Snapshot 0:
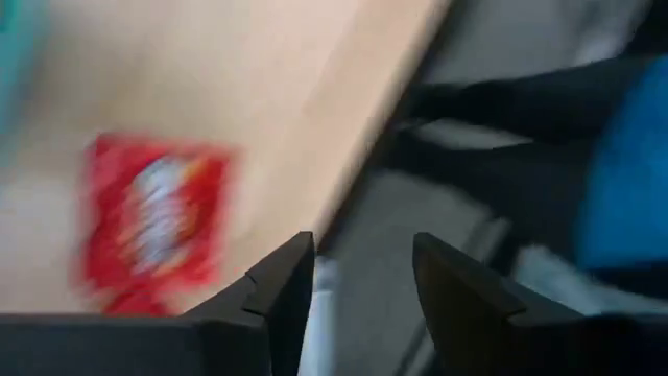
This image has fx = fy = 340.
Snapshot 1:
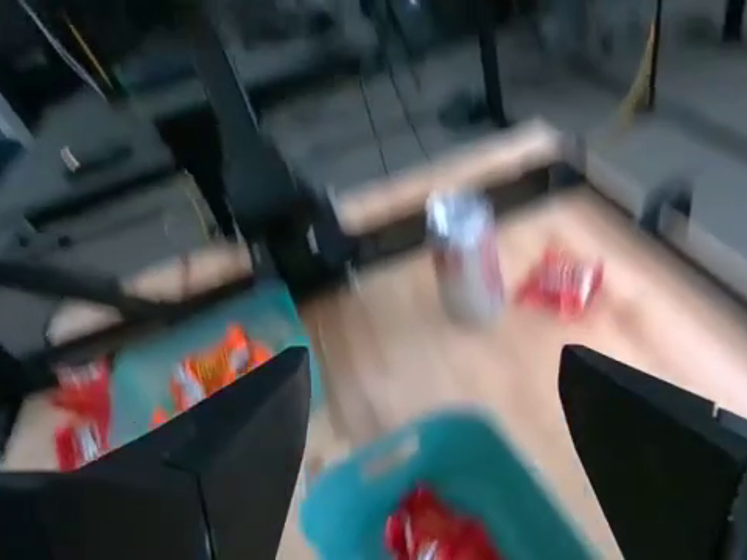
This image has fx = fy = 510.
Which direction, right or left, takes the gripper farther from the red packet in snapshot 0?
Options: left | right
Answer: right
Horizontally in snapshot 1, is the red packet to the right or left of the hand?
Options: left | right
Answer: right
